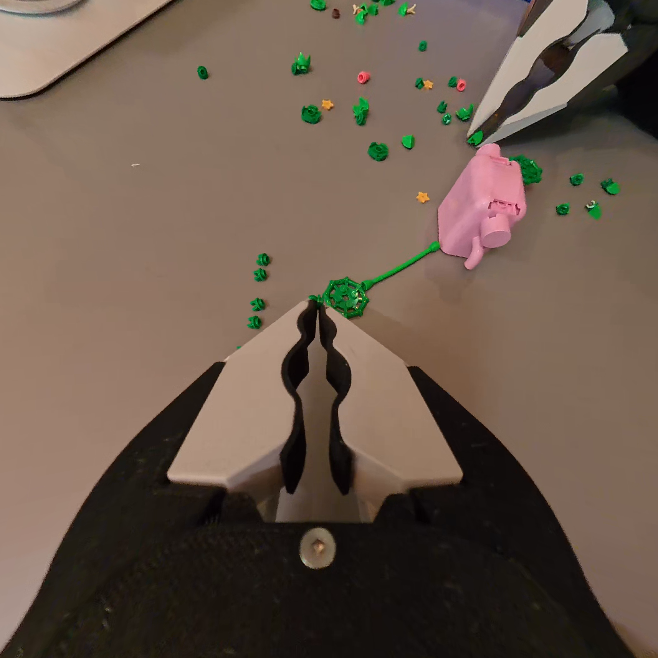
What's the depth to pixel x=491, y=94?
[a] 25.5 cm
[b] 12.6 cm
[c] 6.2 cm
a

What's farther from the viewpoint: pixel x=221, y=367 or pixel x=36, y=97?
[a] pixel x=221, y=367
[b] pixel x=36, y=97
b

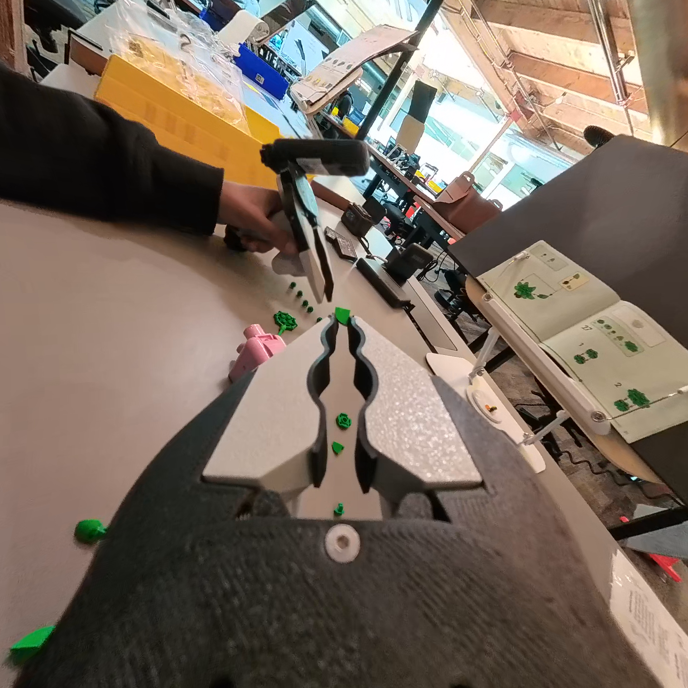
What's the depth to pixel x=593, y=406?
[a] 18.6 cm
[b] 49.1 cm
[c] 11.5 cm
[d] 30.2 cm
d

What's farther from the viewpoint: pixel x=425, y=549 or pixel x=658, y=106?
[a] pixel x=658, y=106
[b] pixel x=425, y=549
a

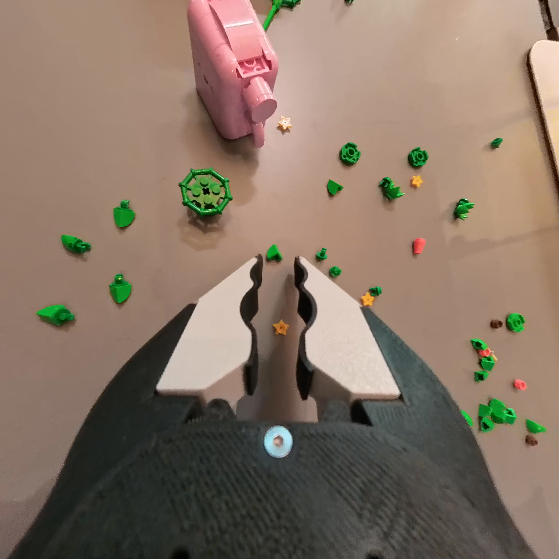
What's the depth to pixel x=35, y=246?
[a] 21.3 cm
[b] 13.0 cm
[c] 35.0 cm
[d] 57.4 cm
b

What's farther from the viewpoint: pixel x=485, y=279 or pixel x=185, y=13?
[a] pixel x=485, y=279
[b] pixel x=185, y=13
a

